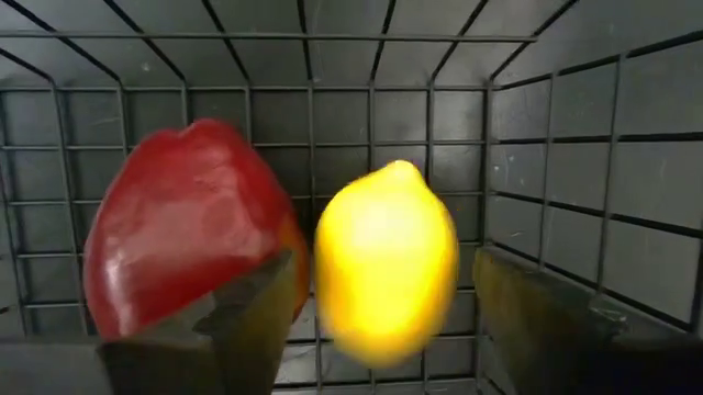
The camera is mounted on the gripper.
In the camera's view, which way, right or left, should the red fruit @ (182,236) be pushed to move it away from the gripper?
left
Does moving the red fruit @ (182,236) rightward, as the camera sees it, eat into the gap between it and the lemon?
yes
